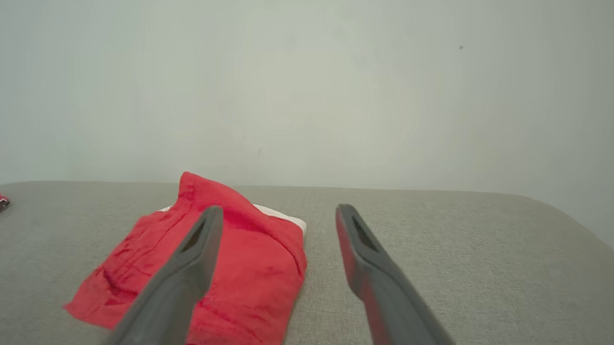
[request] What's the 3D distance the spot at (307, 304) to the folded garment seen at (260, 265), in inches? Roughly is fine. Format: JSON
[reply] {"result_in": 2}
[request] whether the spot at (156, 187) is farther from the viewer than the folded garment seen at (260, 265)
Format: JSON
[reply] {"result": true}
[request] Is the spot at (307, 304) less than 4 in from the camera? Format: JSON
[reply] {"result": false}
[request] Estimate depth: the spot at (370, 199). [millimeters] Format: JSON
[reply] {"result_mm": 411}
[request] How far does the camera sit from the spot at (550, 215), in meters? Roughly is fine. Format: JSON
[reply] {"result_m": 0.40}
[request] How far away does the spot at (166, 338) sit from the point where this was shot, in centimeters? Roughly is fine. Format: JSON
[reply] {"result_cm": 6}
